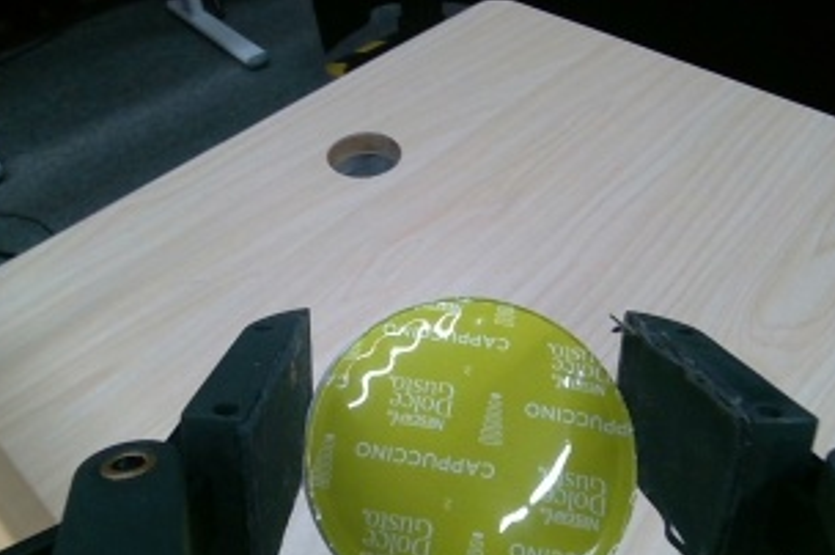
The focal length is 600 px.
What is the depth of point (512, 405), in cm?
8.9
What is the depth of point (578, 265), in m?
0.334
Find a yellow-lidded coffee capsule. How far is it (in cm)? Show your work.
Position in the image: (473, 457)
Edge pixels: (306, 462), (633, 462)
Size in pixels = 633 - 306 = 327 px
True size ≈ 4.8 cm
Depth = focal length * true size / size in pixels = 600 * 4.8 / 327 = 8.8 cm
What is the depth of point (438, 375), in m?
0.092
